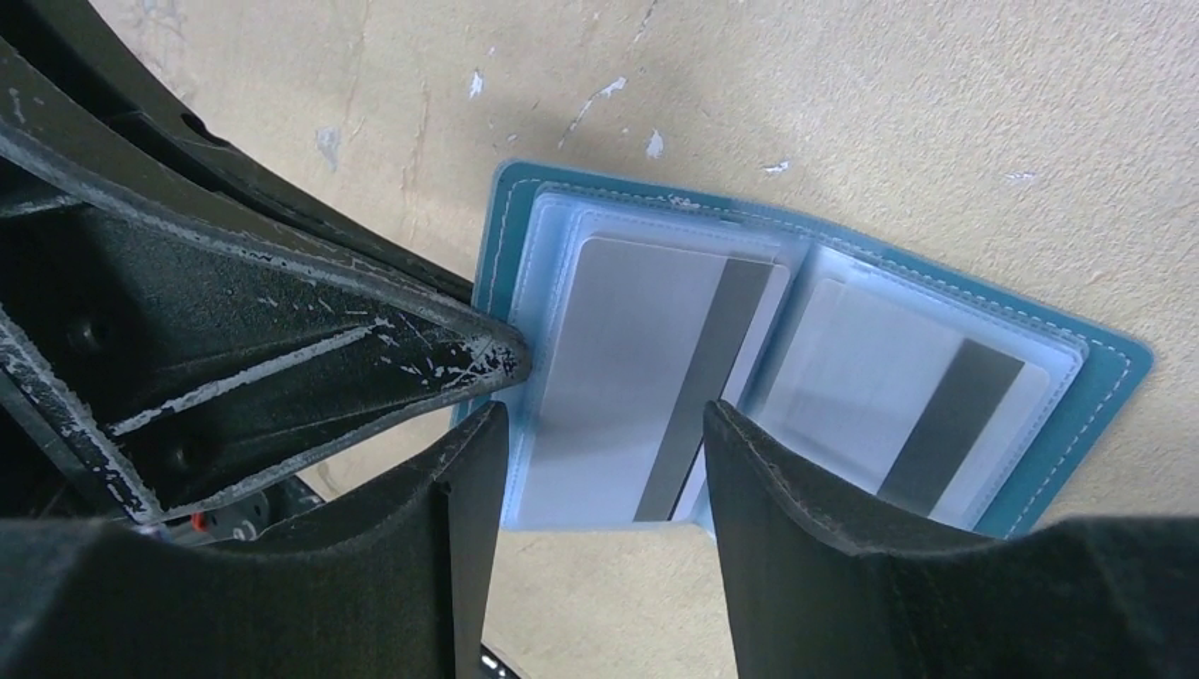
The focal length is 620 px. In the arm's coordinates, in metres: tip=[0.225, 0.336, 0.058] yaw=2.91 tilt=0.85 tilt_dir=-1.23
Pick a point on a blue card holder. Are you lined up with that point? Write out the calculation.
Blue card holder: at (1021, 345)
Spot straight below the gripper: (609, 409)
Gap right in the image ≈ 0.085 m
Gap up in the image ≈ 0.019 m
Image right, in the arm's axes = (cos(yaw), sin(yaw)) = (cos(2.91), sin(2.91)) = (-0.973, 0.230)
Image up, in the arm's axes = (-sin(yaw), cos(yaw)) = (-0.230, -0.973)
Move = gap right × image right + gap up × image up = 0.085 × (-0.973, 0.230) + 0.019 × (-0.230, -0.973) = (-0.087, 0.001) m
Target = tip + move = (0.225, 0.336) + (-0.087, 0.001) = (0.138, 0.337) m
Distance to move = √((-0.087)² + 0.001²) = 0.087 m
Lined up (within 0.02 m)? 0.087 ≥ 0.02, so no
